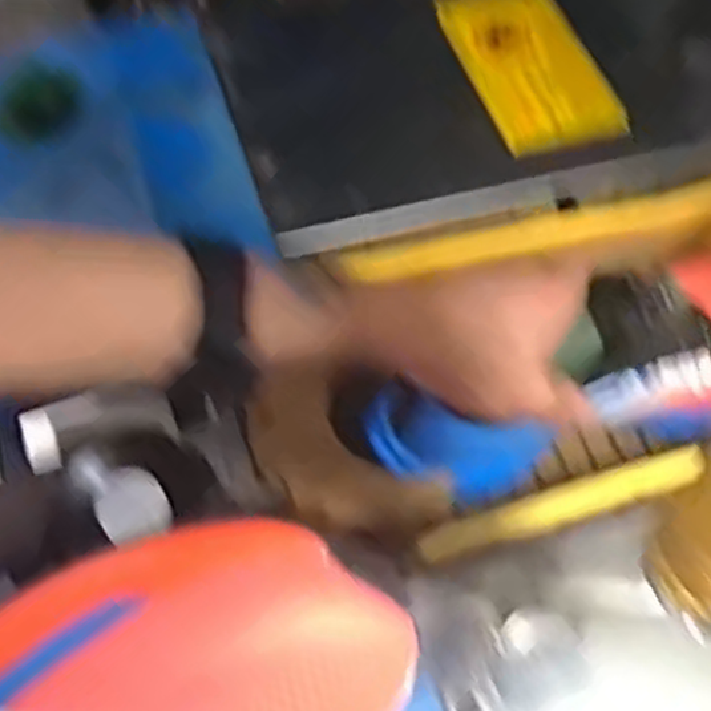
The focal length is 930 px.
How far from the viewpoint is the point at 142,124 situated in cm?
52.3

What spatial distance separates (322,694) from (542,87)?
1.480 ft

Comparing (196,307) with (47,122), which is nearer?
(196,307)

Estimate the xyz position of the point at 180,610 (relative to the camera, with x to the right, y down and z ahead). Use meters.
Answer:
(-0.040, 0.058, 0.218)

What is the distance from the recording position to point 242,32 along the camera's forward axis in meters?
1.466

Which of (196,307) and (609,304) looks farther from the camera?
(609,304)

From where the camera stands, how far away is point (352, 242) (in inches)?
20.51

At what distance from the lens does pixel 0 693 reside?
0.212m

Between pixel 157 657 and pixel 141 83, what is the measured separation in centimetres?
39.1

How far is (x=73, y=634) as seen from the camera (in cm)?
21.6

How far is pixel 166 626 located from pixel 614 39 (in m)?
1.425

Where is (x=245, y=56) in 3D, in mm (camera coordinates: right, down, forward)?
(-183, -498, 1498)

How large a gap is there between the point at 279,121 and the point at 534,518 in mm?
1231

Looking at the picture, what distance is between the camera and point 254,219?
524mm

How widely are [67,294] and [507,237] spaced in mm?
305

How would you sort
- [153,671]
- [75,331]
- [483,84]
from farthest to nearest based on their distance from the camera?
[483,84] → [75,331] → [153,671]

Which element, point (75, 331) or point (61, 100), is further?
point (61, 100)

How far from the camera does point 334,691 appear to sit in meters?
0.231

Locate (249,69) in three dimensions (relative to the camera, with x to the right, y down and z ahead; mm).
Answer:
(-178, -482, 1522)

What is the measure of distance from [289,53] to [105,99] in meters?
1.045

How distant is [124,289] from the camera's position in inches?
12.70

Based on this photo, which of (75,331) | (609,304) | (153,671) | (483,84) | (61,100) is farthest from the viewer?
(483,84)

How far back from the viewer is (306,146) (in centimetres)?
160.6
